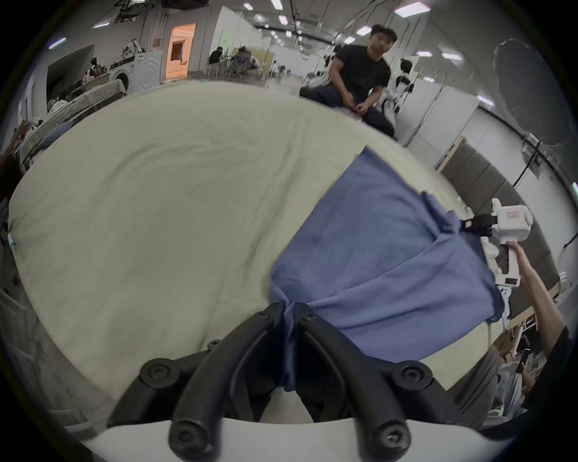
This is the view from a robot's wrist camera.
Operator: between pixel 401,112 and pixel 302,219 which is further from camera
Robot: pixel 401,112
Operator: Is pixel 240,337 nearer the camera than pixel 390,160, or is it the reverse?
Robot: pixel 240,337
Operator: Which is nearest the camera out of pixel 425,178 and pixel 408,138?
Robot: pixel 425,178
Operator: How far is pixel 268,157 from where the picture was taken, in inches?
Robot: 9.0
